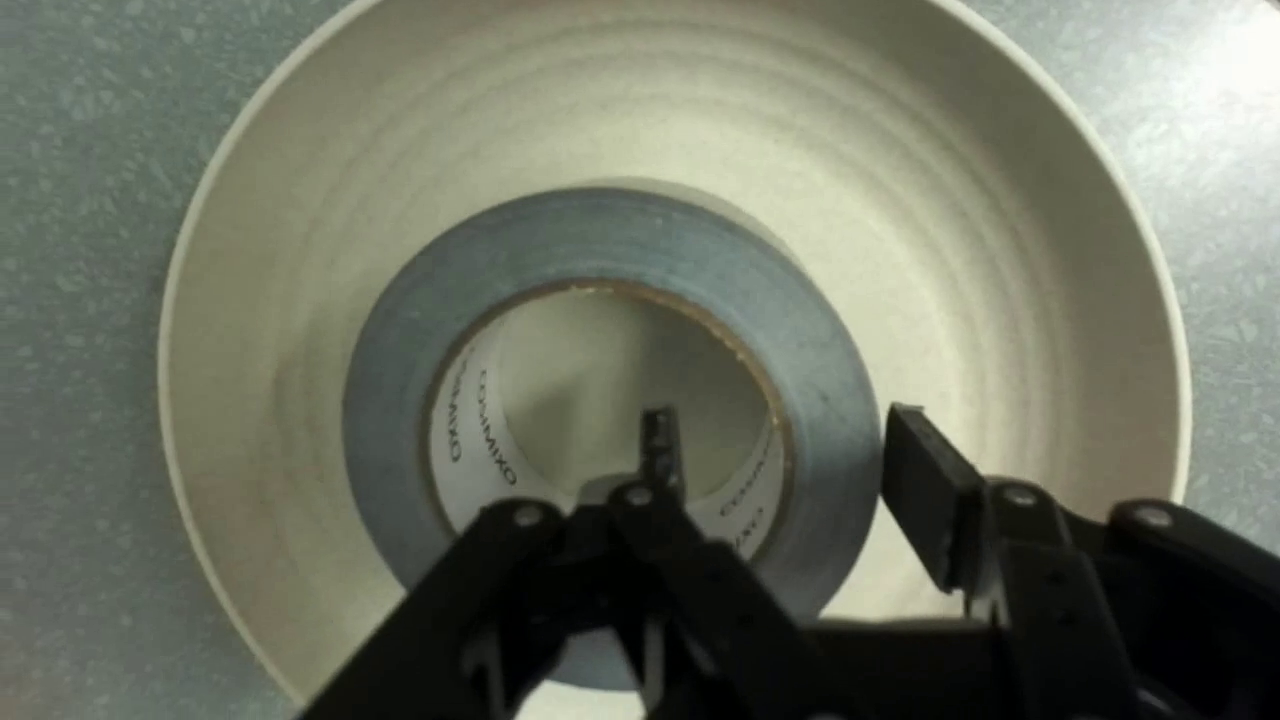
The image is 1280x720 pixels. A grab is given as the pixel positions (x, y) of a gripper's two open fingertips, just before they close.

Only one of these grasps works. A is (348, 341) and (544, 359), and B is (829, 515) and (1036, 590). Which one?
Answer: A

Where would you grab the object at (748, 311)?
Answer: [[621, 327], [634, 134]]

